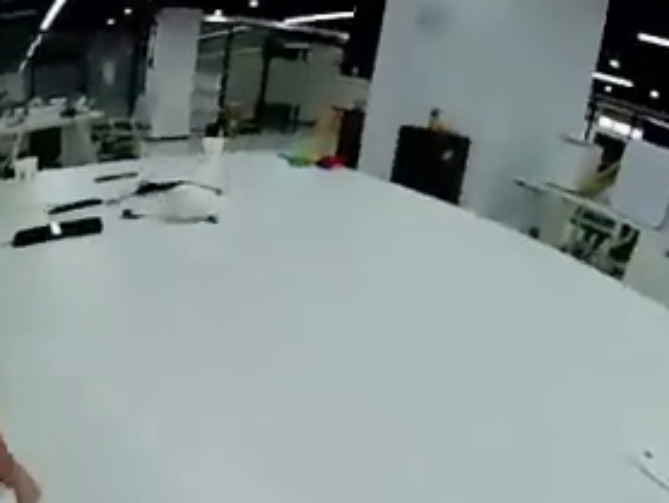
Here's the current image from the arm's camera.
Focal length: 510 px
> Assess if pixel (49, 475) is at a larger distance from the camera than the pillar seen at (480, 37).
no
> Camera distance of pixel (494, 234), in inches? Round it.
Its depth is about 44 in.
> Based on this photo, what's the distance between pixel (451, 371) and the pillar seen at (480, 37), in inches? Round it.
Estimated: 99 in.
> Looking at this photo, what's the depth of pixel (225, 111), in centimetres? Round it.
Close to 556 cm.
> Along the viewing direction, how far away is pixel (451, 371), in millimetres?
That's 500 mm.
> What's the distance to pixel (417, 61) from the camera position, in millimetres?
Maybe 2732 mm.
